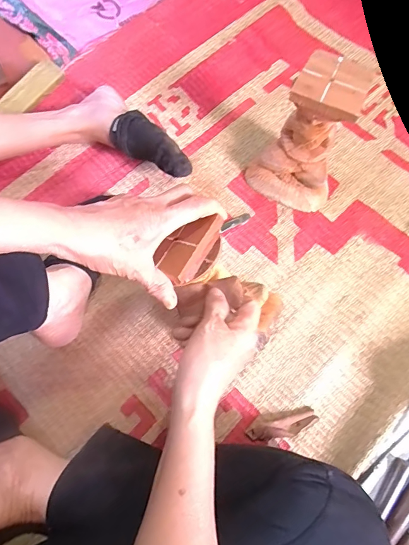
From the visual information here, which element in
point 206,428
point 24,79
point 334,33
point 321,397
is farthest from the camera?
point 334,33

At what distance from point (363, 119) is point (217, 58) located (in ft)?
0.843

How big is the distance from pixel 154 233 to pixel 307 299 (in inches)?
10.52

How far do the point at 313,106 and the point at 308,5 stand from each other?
0.411 metres

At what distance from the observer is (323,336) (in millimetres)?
510

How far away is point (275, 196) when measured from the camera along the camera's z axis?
0.573m

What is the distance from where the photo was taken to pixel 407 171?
59.4cm

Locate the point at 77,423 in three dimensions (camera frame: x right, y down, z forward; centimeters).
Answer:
(-15.2, 18.2, 47.6)

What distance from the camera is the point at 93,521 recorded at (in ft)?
1.203

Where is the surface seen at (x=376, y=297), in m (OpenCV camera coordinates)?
(0.228, 0.033, 0.523)

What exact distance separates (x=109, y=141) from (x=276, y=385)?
0.399 metres

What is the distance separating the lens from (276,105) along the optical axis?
633 mm

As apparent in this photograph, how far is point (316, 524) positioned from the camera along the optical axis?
321 mm

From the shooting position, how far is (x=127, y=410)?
481mm

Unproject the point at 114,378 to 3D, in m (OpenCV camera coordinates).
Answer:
(-0.113, 0.133, 0.495)

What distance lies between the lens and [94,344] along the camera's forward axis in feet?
1.658

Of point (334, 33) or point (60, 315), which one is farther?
point (334, 33)

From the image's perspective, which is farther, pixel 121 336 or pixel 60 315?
pixel 121 336

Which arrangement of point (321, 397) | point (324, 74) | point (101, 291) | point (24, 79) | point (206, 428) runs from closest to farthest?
point (206, 428) < point (324, 74) < point (321, 397) < point (101, 291) < point (24, 79)

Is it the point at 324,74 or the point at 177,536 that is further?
the point at 324,74

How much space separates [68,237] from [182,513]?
227 mm

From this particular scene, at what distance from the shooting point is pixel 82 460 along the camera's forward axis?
1.391 ft

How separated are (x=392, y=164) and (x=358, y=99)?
199 mm
